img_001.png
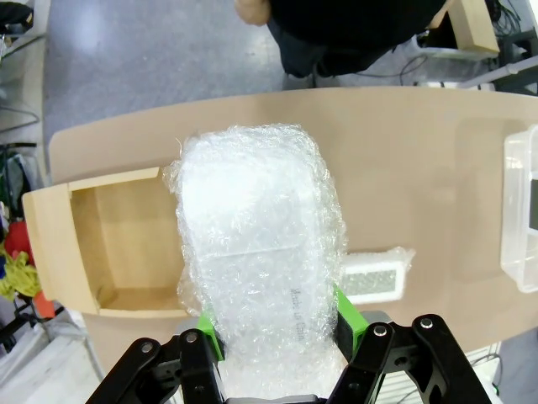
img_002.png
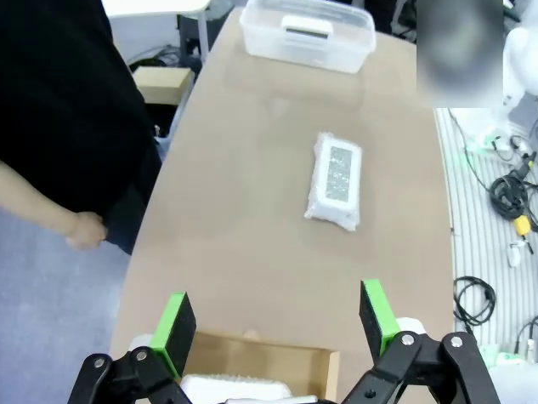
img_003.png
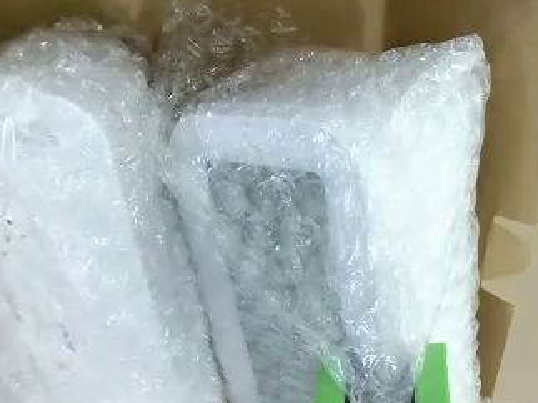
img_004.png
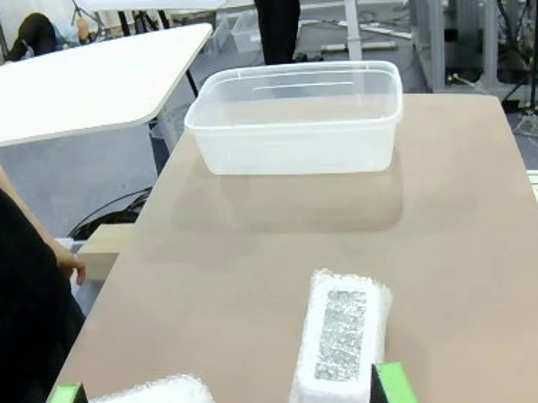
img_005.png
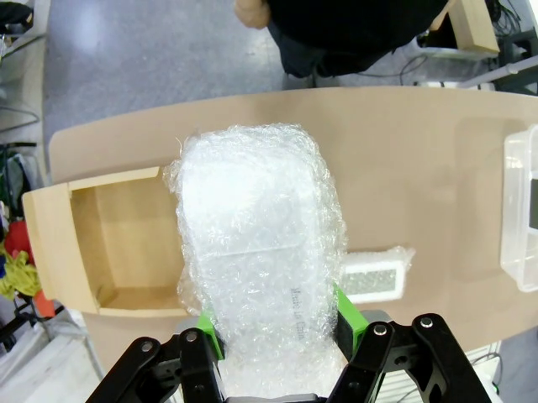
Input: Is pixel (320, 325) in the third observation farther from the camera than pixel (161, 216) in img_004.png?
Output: no
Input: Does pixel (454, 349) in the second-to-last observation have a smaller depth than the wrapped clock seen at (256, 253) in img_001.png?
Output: no
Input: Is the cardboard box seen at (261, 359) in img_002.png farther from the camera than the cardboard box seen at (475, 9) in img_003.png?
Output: yes
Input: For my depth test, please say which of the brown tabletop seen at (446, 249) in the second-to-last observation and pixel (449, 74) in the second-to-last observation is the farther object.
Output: pixel (449, 74) in the second-to-last observation
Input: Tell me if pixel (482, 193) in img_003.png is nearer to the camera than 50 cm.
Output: yes
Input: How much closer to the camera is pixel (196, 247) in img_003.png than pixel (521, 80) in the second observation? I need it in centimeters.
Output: 45.2 cm
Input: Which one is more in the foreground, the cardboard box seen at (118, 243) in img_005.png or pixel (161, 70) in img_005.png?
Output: the cardboard box seen at (118, 243) in img_005.png
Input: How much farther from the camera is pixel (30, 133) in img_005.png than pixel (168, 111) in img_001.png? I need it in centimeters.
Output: 87.2 cm
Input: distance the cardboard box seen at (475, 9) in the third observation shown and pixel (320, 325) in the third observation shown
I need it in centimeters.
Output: 11.3 cm
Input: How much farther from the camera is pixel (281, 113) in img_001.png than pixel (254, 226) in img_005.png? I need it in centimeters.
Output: 39.5 cm
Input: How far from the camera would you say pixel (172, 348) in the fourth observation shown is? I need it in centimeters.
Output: 57.2 cm
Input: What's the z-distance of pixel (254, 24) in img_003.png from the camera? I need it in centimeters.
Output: 21.0 cm
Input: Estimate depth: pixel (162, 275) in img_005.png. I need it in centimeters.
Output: 54.4 cm
